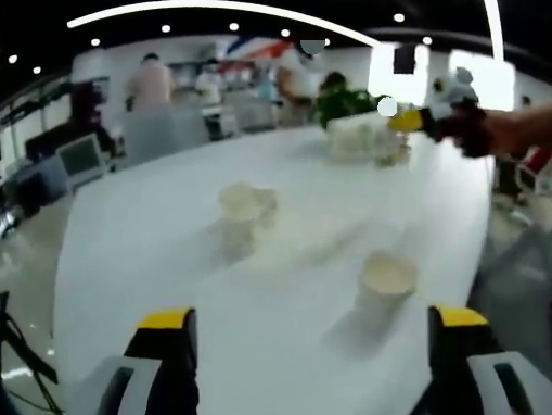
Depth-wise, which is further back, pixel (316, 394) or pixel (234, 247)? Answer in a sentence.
Pixel (234, 247) is farther.
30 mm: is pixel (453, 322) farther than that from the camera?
yes
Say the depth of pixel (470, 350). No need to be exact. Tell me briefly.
About 49 mm.
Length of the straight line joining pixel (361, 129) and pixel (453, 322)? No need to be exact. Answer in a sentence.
My estimate is 272 mm.
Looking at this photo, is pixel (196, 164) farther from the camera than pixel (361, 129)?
yes
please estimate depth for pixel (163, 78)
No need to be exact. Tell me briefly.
Looks like 1936 mm.
